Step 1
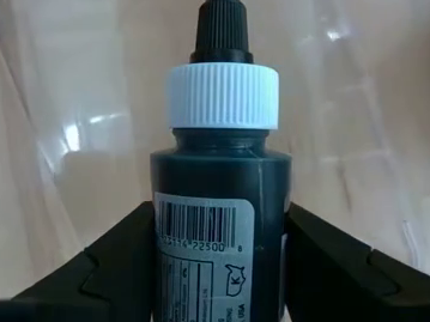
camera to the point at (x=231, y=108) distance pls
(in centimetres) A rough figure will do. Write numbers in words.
Ten centimetres

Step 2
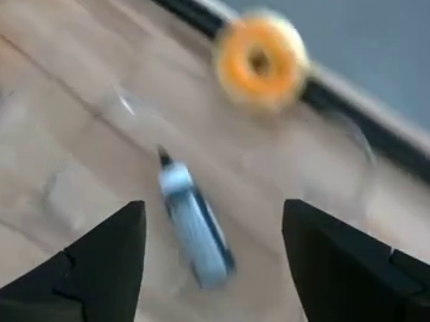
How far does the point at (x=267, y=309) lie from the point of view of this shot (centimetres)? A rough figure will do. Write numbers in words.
Thirty-four centimetres

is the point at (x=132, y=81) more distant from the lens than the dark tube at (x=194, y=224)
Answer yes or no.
Yes

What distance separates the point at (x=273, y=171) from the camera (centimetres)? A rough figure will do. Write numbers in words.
Thirty-eight centimetres

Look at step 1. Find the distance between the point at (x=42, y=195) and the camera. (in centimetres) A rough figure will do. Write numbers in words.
Eighteen centimetres

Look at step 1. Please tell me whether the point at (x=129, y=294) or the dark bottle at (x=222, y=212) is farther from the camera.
The dark bottle at (x=222, y=212)

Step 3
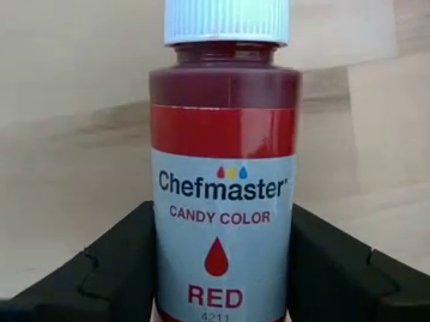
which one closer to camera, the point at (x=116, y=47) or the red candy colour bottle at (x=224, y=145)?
The red candy colour bottle at (x=224, y=145)

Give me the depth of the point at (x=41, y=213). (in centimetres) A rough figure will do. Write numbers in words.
Fourteen centimetres

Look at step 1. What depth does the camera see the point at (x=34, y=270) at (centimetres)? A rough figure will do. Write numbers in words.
Nineteen centimetres

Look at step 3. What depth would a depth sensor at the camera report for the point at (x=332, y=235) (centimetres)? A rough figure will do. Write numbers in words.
Nine centimetres

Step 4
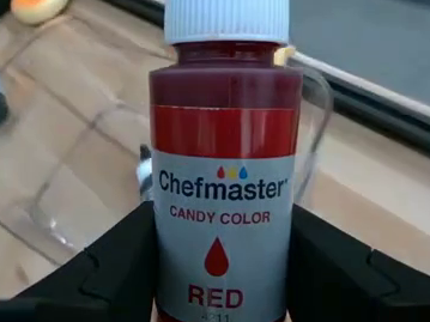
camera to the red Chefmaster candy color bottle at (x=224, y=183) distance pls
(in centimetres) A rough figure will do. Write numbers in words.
Eight centimetres

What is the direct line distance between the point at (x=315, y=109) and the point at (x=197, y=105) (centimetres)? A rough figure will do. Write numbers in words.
Twenty-nine centimetres

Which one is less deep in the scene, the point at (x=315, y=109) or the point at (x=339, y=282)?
The point at (x=339, y=282)

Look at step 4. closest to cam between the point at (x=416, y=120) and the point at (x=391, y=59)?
The point at (x=416, y=120)

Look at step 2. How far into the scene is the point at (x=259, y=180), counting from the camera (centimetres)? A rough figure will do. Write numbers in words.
Thirty-eight centimetres

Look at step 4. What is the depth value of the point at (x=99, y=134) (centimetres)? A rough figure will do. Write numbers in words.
Thirty-nine centimetres

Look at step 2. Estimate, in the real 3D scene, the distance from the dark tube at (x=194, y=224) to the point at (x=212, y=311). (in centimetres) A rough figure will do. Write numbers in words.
Eight centimetres

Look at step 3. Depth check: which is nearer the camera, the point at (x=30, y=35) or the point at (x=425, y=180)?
The point at (x=30, y=35)

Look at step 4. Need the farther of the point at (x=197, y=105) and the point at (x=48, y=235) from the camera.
The point at (x=48, y=235)

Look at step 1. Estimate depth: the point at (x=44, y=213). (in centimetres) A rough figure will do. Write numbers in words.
Eighteen centimetres

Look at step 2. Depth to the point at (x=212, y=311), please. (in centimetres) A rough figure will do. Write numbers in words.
Thirty-four centimetres

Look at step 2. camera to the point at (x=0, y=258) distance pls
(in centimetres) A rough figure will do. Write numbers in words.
Thirty-five centimetres

